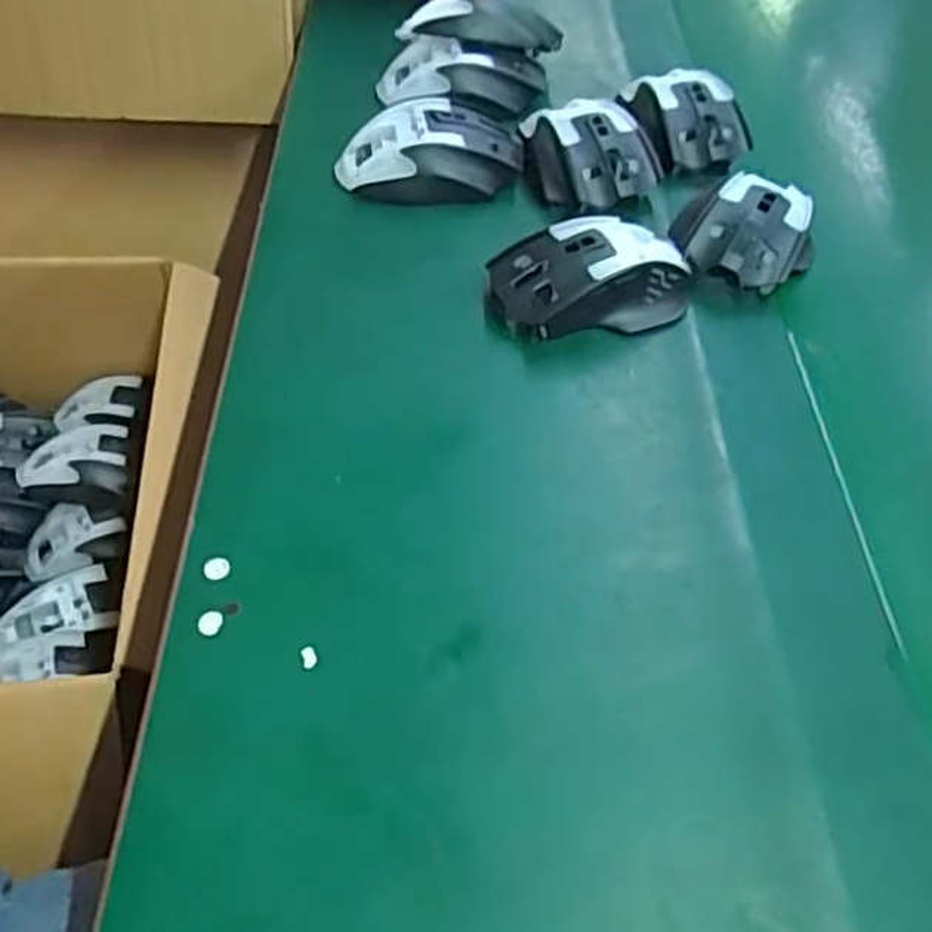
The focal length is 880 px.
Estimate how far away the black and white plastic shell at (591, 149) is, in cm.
55.6
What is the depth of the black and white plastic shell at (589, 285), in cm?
48.4
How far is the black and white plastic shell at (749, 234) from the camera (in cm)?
50.6
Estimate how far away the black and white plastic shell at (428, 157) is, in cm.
55.7
